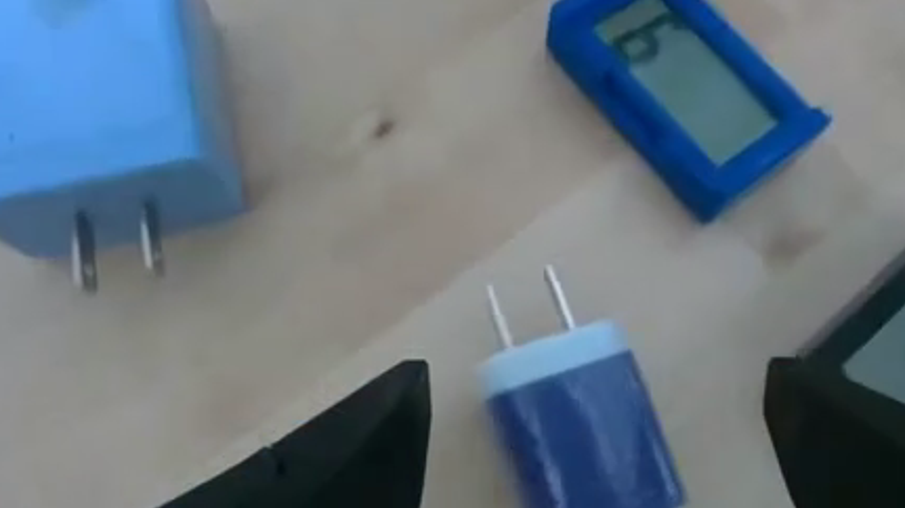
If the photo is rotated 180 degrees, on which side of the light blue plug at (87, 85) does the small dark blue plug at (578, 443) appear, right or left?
Left.
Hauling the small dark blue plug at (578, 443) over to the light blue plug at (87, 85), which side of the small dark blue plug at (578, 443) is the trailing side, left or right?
Right.
